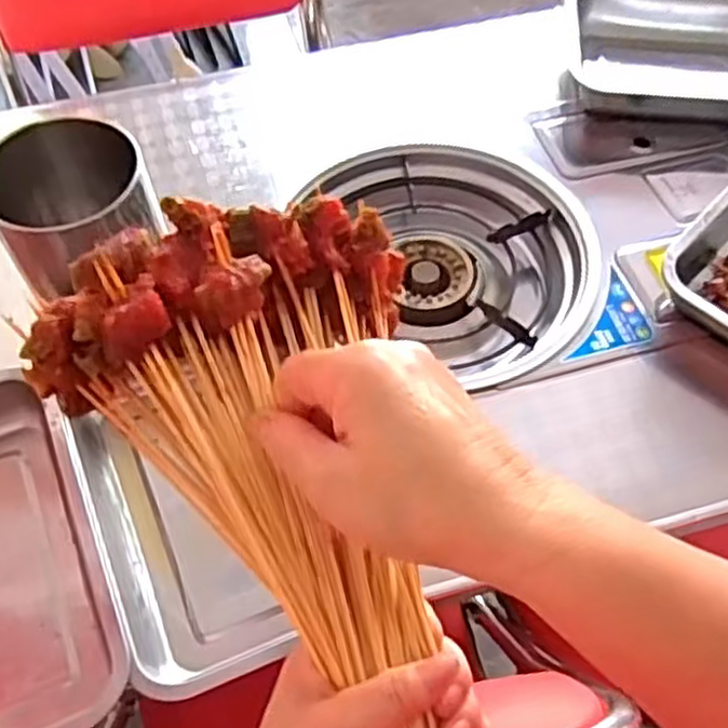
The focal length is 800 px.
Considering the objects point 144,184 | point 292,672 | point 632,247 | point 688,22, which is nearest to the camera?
point 292,672

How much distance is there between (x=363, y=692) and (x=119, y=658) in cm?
30.6

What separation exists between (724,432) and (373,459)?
1.957 ft

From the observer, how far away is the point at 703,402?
763 millimetres

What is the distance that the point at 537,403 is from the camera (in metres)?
0.718

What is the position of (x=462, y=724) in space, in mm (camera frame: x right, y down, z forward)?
(42, 152, 322)

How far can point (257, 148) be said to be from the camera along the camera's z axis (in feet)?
3.015

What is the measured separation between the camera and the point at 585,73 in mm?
977

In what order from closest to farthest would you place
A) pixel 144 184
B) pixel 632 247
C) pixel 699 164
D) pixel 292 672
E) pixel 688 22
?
pixel 292 672 < pixel 144 184 < pixel 632 247 < pixel 699 164 < pixel 688 22

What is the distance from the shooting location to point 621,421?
2.335 ft

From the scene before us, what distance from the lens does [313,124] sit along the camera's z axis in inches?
37.30

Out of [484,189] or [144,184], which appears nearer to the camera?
[144,184]

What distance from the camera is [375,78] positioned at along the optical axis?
0.999 meters

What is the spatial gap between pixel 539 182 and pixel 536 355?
22.2 cm

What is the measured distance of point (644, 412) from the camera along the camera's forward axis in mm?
722

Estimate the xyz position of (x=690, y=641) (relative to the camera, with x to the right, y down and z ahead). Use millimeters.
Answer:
(110, 93, 257)

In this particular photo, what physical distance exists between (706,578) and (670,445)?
47.9cm

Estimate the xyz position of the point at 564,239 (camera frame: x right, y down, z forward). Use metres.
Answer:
(0.214, -0.130, 0.857)

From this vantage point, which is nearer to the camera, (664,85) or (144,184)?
(144,184)

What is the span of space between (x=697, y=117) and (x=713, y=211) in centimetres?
21.0

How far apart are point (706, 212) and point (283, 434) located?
61.2 centimetres

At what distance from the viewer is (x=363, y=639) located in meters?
0.332

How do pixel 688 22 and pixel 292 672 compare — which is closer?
pixel 292 672
